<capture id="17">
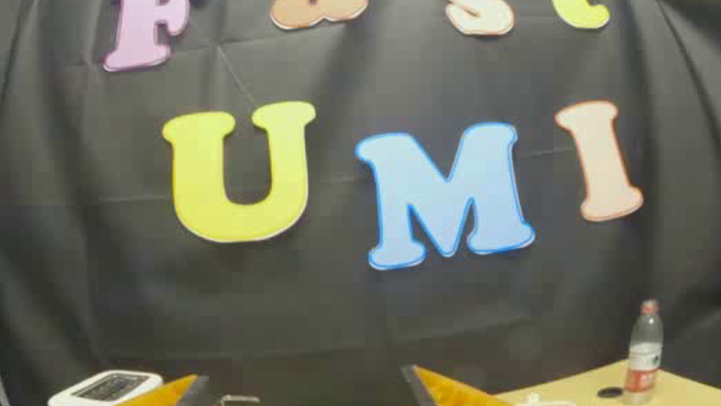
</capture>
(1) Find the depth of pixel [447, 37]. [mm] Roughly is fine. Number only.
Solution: 1010
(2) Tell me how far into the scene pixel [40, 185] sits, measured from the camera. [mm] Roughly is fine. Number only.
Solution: 886
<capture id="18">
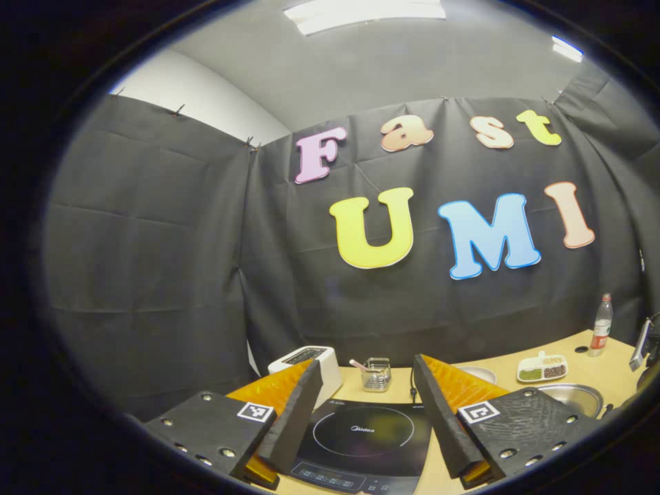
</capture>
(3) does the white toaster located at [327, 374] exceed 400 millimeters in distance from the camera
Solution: Yes
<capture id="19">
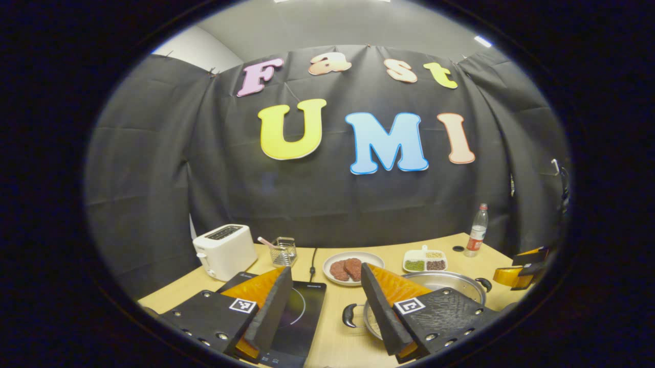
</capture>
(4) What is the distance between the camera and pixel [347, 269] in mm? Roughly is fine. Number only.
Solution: 477
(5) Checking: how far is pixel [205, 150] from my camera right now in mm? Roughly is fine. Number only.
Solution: 750
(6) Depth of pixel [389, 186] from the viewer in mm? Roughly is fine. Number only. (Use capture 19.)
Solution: 694
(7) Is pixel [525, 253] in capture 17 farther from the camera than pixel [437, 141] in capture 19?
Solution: Yes
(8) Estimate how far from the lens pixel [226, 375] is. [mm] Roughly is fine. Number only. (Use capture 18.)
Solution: 763
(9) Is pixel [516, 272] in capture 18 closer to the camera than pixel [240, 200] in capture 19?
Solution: Yes
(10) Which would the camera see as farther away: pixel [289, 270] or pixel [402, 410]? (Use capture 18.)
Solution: pixel [289, 270]
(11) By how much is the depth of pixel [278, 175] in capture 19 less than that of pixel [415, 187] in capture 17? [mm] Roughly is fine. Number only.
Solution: 227
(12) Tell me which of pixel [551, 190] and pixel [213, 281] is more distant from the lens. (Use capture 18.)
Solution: pixel [213, 281]
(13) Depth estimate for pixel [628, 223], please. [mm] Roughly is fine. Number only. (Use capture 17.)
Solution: 954
